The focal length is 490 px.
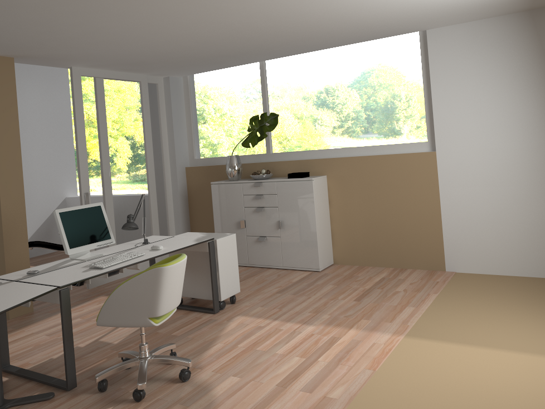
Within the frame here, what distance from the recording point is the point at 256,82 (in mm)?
6492

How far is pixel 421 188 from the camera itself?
5.43 m

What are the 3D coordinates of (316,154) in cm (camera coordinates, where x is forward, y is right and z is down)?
(615, 55, -63)

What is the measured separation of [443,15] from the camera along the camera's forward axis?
456 cm

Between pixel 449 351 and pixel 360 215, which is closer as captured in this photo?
pixel 449 351

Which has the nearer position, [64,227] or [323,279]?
[64,227]

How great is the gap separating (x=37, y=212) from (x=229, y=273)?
16.5 ft

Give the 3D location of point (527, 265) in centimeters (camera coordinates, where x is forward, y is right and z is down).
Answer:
(499, 255, 60)

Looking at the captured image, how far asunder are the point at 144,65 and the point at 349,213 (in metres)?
3.09

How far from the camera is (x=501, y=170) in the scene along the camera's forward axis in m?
4.97

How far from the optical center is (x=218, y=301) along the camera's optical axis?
4703 millimetres

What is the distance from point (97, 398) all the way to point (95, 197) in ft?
10.5

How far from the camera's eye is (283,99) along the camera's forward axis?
6311 millimetres

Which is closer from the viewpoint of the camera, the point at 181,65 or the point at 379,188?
the point at 379,188

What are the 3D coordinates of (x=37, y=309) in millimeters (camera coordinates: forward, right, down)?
(5313, -2458, 1082)

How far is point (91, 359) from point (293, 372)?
5.22 feet

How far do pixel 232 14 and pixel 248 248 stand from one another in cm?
319

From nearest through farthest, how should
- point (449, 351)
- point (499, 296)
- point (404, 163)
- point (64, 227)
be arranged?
1. point (449, 351)
2. point (64, 227)
3. point (499, 296)
4. point (404, 163)

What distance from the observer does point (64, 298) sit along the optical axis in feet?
11.0

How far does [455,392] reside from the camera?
9.71 ft

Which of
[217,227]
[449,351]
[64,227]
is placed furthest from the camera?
[217,227]

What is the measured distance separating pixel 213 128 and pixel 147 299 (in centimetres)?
415

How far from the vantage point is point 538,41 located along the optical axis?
460cm
